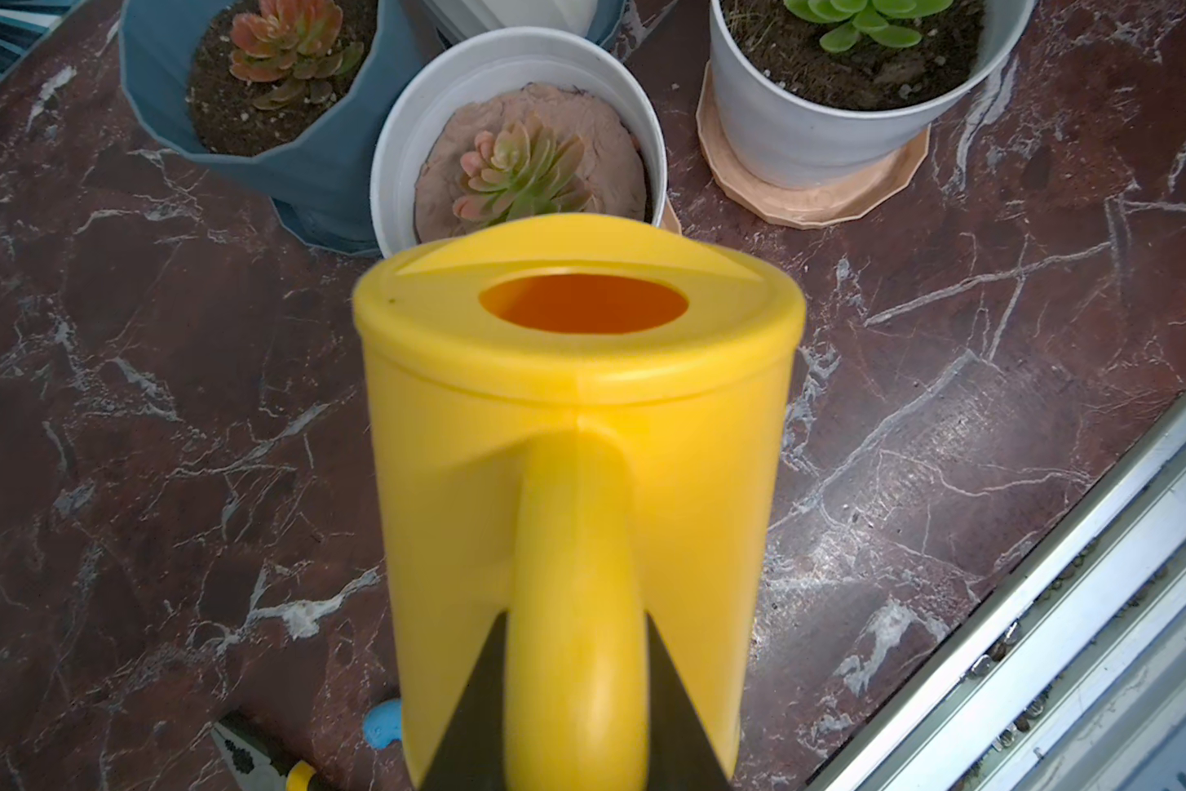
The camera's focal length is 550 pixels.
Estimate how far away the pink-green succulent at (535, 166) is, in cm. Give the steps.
True span ≈ 5.7 cm
Endpoints: (462, 181), (582, 158)
Span in the image = √((582 − 462)² + (181 − 158)²) = 122 px
Depth = focal length × true span / span in the image = 550 × 5.7 / 122 = 25.7 cm
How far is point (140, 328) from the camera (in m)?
0.38
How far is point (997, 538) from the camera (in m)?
0.30
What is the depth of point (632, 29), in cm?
37.3
